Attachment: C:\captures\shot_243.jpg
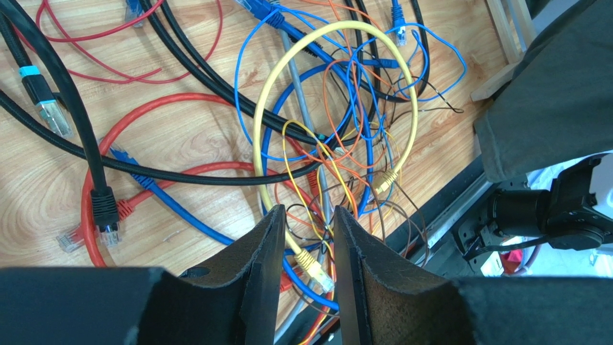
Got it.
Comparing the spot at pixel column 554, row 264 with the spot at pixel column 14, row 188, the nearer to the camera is the spot at pixel column 14, row 188.
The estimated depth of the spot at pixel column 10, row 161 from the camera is 0.185 metres.
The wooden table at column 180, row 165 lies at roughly 0.235 metres from the camera.
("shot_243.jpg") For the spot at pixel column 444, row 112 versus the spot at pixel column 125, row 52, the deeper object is the spot at pixel column 444, row 112.
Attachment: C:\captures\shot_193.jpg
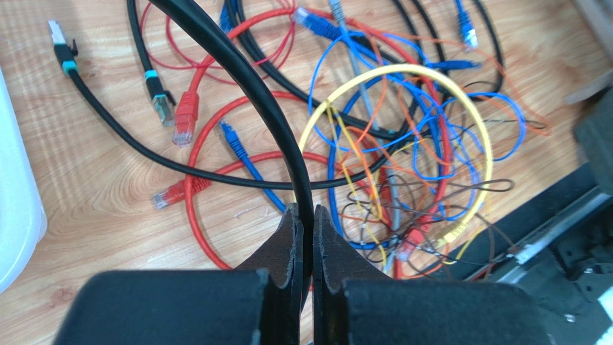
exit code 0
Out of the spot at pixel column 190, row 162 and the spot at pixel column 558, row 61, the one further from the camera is the spot at pixel column 558, row 61.
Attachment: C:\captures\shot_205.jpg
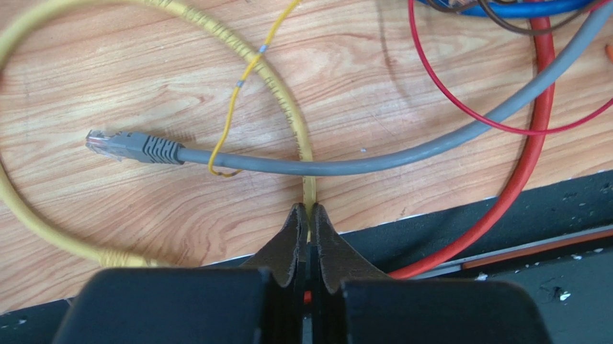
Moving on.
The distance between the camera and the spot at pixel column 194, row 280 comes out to 0.033 metres.
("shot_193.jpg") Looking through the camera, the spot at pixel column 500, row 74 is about 0.369 metres away.
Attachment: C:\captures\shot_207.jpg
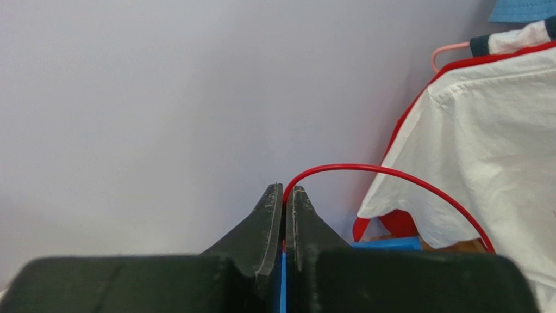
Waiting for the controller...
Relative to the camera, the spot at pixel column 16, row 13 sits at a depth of 0.311 metres.
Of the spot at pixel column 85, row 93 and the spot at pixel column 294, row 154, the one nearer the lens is the spot at pixel column 85, row 93.
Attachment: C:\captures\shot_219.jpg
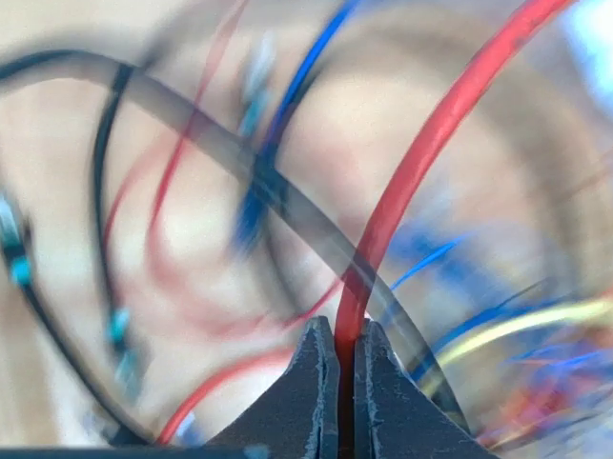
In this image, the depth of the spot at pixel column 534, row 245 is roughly 0.395 metres.
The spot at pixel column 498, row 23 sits 0.415 metres from the camera.
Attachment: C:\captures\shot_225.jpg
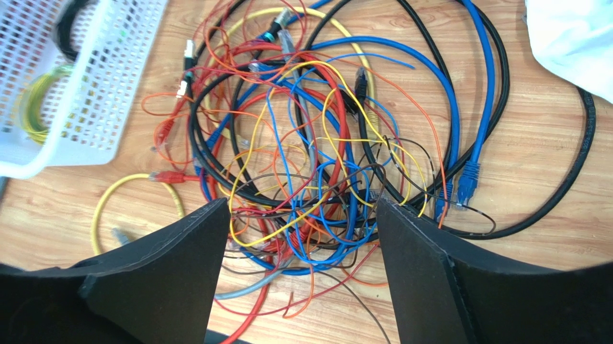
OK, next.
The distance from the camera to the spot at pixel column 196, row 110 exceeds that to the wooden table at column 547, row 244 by 0.064 metres.
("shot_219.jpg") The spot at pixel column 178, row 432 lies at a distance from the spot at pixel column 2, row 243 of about 0.129 metres.
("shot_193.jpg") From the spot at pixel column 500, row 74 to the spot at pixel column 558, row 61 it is 0.115 metres.
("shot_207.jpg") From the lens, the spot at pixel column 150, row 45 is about 0.344 metres away.
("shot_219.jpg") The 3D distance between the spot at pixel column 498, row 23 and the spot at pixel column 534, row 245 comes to 0.152 metres.
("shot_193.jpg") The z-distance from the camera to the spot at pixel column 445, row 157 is 0.300 metres.
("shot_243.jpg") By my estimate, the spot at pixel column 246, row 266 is 0.077 metres from the camera.
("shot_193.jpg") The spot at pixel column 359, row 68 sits 0.307 metres from the camera.
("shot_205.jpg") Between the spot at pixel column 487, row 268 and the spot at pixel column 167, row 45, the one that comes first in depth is the spot at pixel column 167, row 45.
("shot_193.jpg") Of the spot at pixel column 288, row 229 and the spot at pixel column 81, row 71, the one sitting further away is the spot at pixel column 81, row 71.
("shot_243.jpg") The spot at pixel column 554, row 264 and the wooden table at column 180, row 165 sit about 0.615 metres from each other.
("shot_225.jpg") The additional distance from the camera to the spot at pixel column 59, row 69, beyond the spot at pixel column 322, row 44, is 0.105 metres.
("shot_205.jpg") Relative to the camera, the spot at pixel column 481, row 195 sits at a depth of 0.150 metres.
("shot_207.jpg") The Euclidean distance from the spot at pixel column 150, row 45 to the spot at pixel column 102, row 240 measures 0.349 metres.
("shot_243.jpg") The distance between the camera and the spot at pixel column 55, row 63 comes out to 0.127 metres.
